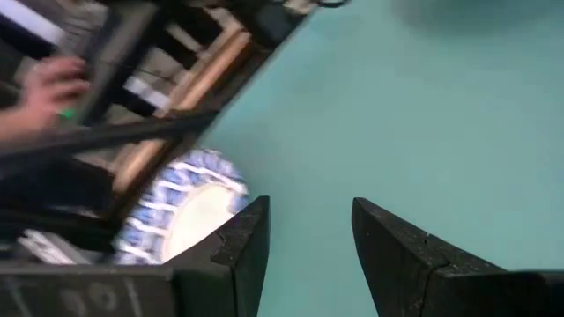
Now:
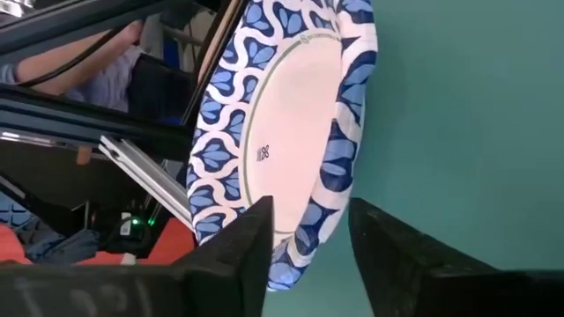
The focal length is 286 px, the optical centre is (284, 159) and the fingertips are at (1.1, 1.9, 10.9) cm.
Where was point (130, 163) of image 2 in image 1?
[57, 253]
